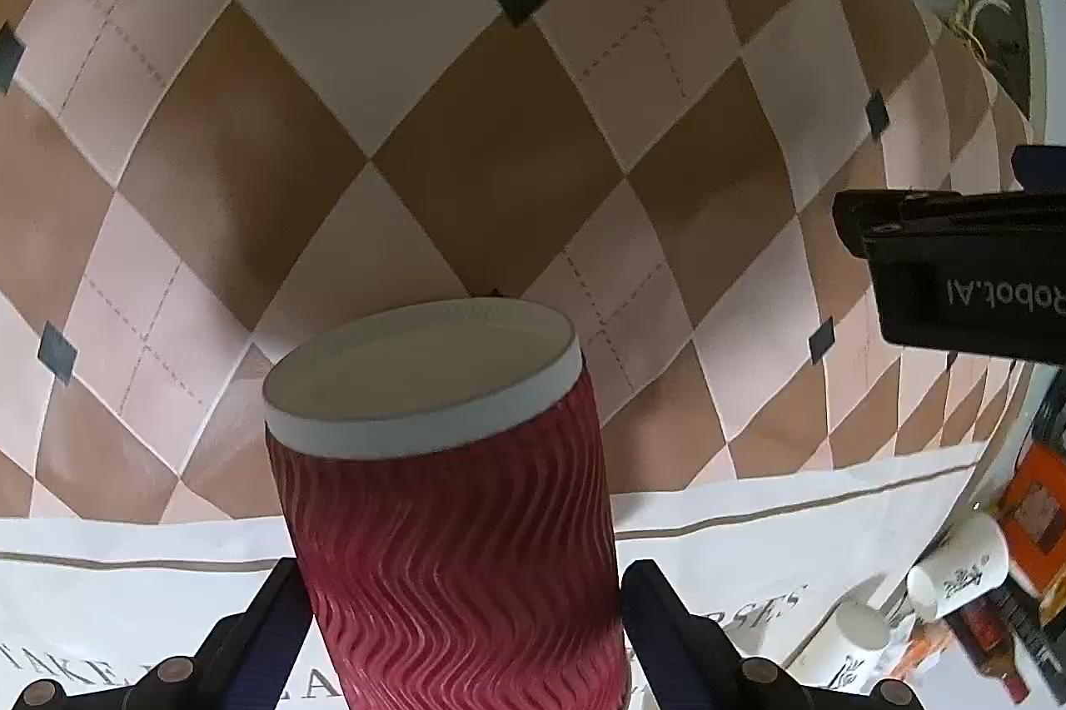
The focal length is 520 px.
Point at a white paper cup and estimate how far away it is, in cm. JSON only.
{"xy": [851, 642], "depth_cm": 25.5}
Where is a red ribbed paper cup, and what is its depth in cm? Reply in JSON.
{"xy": [435, 446], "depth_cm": 7.3}
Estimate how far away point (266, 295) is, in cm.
11.0
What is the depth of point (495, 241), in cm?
11.3
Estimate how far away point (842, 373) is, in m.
0.156
